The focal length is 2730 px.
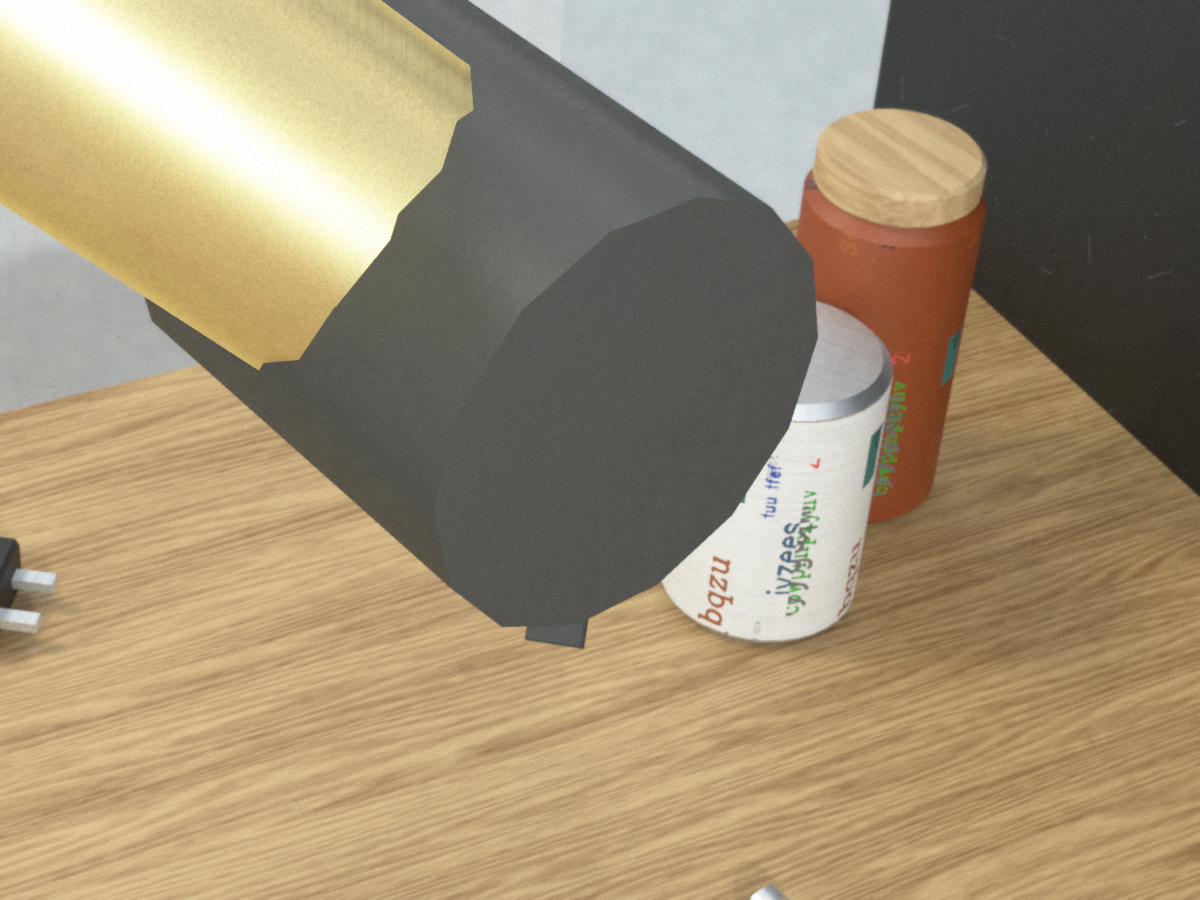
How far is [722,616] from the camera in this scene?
100.0 cm

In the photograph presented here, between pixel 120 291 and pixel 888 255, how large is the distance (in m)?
0.628

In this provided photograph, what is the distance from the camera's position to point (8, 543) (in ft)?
3.233

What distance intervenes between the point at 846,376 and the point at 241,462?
10.03 inches

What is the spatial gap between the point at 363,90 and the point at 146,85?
0.036 metres

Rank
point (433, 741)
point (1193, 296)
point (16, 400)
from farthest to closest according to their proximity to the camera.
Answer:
1. point (16, 400)
2. point (1193, 296)
3. point (433, 741)

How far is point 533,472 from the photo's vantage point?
43.8 cm

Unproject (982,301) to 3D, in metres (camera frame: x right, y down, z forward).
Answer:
(0.168, -0.065, 1.200)

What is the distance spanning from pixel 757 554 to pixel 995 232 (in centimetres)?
26.7

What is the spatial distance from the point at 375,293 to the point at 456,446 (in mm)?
30

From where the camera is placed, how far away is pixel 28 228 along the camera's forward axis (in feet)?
4.729

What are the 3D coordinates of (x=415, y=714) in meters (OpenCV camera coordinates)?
(-0.065, 0.093, 0.964)

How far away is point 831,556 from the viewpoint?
3.239 feet

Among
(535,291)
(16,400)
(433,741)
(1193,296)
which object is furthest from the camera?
(16,400)

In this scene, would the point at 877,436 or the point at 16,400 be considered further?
the point at 16,400

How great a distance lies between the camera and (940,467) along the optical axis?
1102 millimetres

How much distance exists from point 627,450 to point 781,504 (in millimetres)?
516

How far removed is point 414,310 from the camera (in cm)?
42.7

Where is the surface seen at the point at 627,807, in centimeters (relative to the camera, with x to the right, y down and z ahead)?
(0.9, 12.2, 93.6)

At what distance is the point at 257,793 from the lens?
92.7 cm

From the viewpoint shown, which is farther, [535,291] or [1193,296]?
[1193,296]

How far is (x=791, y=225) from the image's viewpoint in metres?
1.237
